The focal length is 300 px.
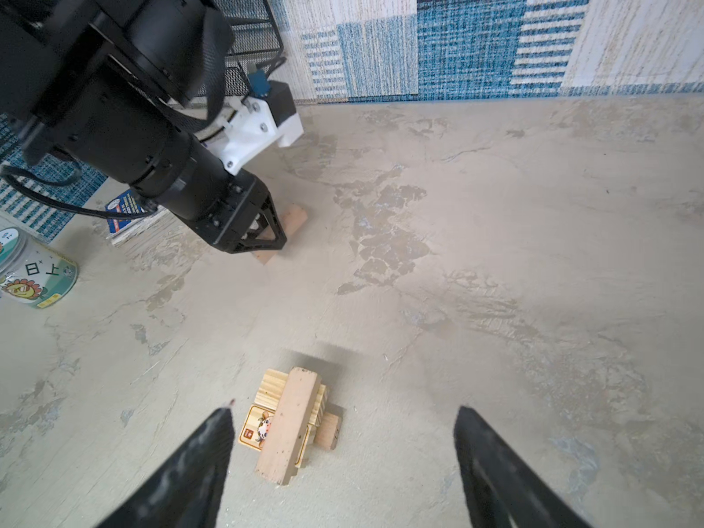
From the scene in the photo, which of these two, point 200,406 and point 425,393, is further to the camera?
point 200,406

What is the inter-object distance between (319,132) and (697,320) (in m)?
0.499

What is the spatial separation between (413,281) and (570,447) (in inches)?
7.08

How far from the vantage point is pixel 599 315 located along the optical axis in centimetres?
27.5

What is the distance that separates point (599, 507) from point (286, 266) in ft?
1.127

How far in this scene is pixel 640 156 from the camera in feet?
1.146

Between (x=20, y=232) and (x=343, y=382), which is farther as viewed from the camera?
(x=20, y=232)

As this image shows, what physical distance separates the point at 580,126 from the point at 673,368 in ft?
0.941

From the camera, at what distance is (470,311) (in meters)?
0.302

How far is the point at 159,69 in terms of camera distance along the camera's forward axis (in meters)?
0.174

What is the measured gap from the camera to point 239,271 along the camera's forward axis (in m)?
0.391

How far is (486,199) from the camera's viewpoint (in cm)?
36.4

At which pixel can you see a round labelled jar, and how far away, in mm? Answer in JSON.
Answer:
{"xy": [19, 269], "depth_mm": 390}

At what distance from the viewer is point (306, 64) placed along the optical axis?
0.537m

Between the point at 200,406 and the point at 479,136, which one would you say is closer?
the point at 200,406

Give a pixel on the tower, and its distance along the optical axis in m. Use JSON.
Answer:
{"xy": [291, 424], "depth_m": 0.227}

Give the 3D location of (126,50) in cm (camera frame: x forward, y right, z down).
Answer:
(16.5, -12.9, -11.4)

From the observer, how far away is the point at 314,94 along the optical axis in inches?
22.73

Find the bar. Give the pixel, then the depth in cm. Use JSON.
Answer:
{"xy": [291, 220], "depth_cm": 39.6}

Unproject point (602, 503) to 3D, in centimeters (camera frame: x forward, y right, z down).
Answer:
(21.6, 17.6, 15.8)
